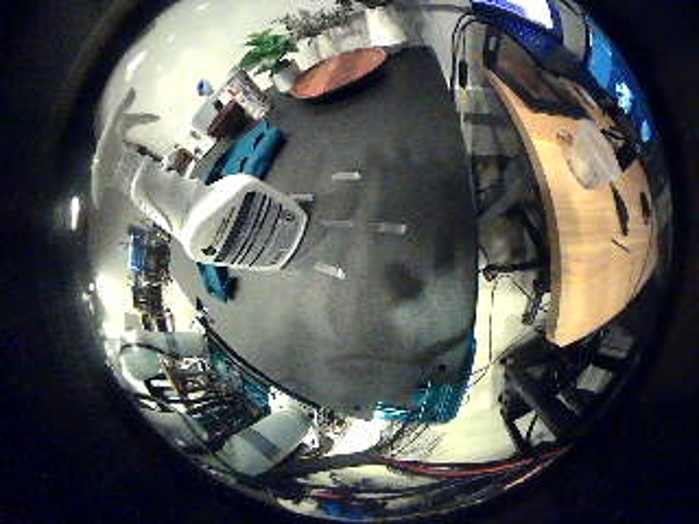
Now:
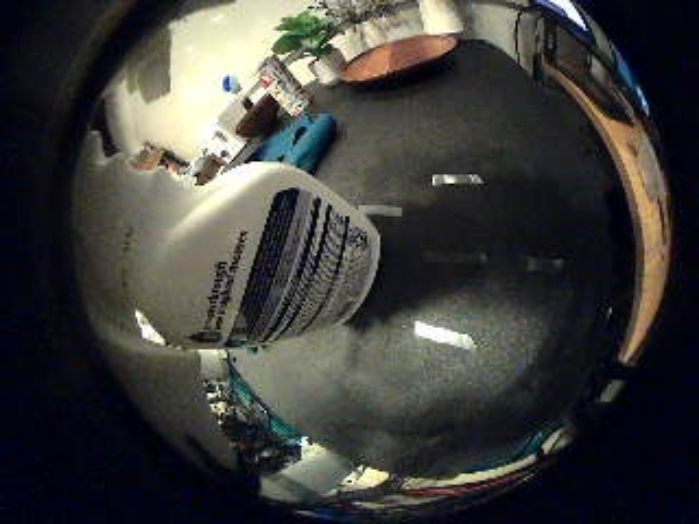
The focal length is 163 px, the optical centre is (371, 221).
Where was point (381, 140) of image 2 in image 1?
[311, 148]
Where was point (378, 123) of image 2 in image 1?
[313, 133]
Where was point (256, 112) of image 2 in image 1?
[224, 117]
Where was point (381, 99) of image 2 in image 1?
[319, 111]
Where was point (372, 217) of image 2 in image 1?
[299, 201]
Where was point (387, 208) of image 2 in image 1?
[308, 195]
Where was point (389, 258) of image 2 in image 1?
[306, 225]
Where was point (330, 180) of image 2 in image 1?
[278, 177]
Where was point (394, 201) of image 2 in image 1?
[312, 190]
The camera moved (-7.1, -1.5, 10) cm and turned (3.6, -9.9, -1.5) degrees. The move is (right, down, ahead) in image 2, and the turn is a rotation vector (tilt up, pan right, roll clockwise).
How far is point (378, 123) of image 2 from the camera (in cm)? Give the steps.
Same point in image 1: (313, 133)
Lens distortion: too large to triangulate
Depth by eye ≈ 21.7 cm
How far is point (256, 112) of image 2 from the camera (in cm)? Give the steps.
Same point in image 1: (224, 117)
Lens distortion: too large to triangulate
Depth by eye ≈ 34.7 cm
